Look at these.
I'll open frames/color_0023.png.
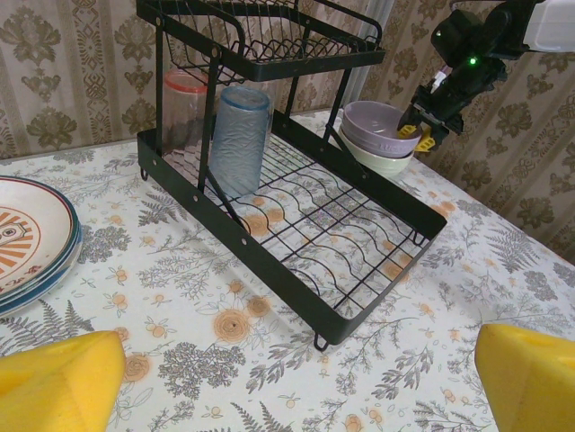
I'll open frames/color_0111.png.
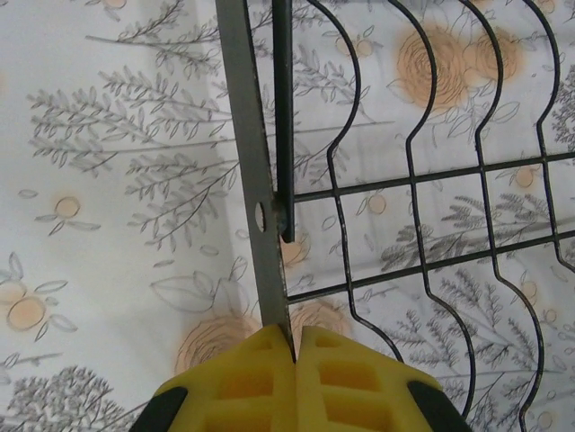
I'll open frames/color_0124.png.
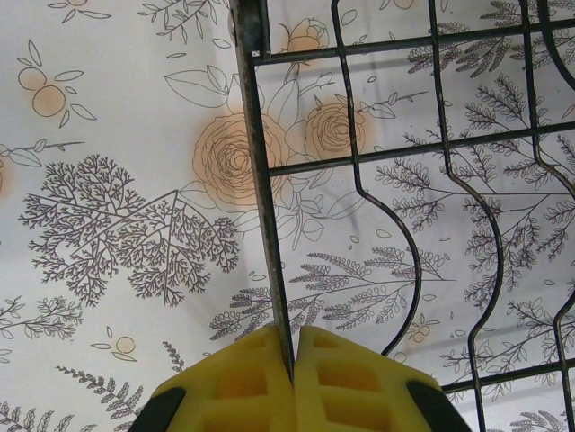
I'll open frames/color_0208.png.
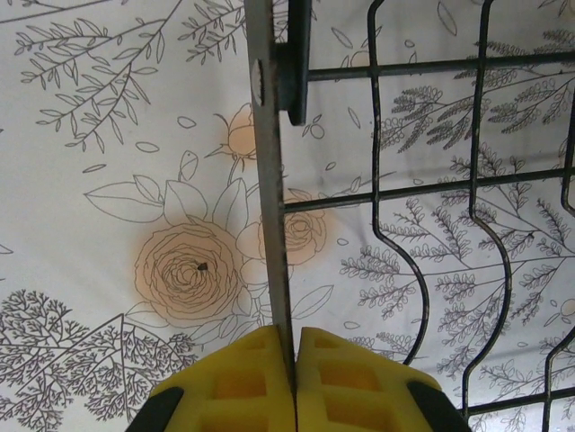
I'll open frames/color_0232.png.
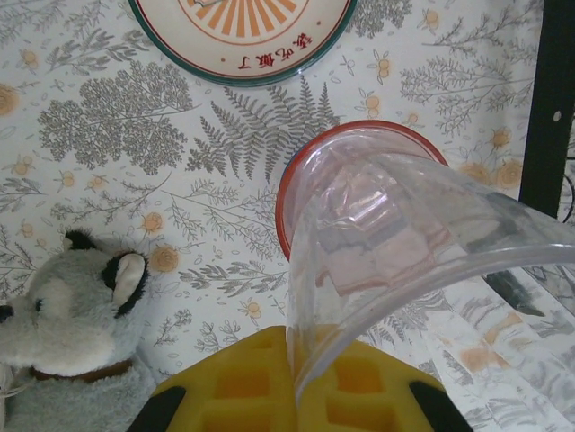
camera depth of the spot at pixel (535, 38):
13.0 inches
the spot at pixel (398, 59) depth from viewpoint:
13.1 inches
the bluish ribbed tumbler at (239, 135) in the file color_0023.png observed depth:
18.5 inches
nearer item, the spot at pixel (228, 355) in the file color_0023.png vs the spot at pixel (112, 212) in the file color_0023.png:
the spot at pixel (228, 355) in the file color_0023.png
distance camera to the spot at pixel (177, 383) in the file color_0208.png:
2.6 inches
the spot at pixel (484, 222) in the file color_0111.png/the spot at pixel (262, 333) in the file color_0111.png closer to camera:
the spot at pixel (262, 333) in the file color_0111.png
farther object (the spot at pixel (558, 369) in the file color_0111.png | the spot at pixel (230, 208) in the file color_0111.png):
the spot at pixel (558, 369) in the file color_0111.png
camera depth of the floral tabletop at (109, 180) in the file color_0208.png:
4.7 inches
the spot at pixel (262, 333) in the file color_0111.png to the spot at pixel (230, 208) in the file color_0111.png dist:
2.9 inches
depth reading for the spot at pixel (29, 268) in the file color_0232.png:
14.2 inches
